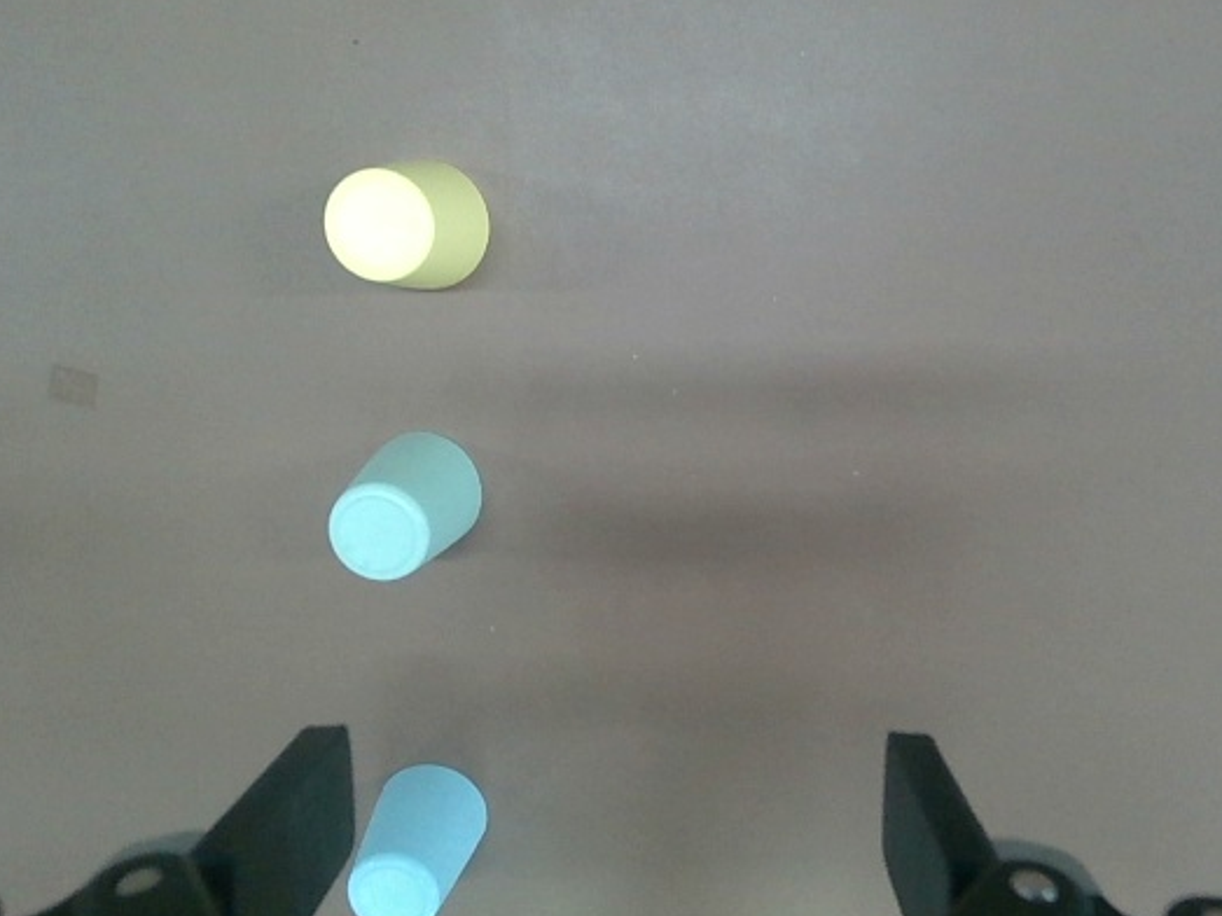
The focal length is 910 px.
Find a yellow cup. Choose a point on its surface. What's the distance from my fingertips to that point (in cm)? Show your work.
Where the fingertips would meet: at (628, 753), depth: about 16.4 cm
Yellow cup: at (405, 223), depth: about 45.6 cm
Ahead = object depth - fingertip depth = 45.6 - 16.4 = 29.2 cm
Right of the fingertips: about -13.2 cm
Down from the fingertips: about -16.1 cm
Straight-line distance = sqrt(ahead^2 + right^2 + down^2) = sqrt(29.2^2 + (-13.2)^2 + (-16.1)^2) = 35.9 cm
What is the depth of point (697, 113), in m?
0.520
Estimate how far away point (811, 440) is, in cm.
55.9
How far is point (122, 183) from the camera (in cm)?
53.6
